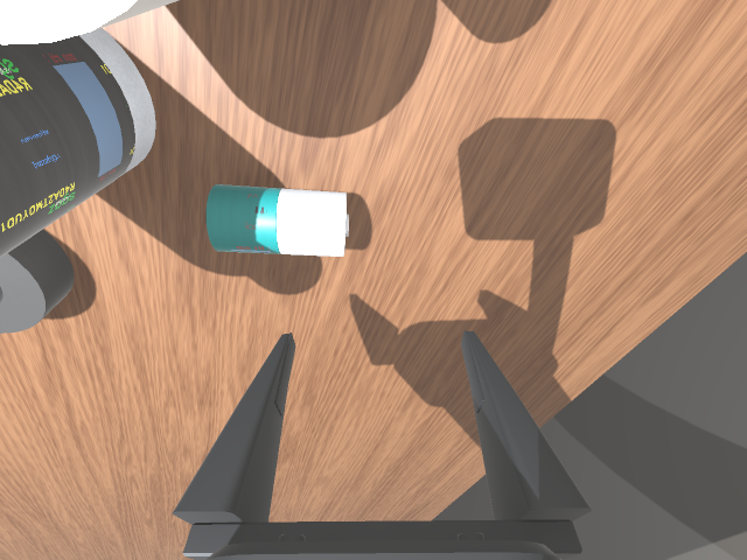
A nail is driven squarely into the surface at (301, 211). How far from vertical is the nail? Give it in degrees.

47

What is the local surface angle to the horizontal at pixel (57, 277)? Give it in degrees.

90

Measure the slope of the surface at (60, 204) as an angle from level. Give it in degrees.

89

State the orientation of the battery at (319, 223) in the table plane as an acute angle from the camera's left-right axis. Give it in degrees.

6

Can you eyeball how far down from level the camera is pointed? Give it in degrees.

52

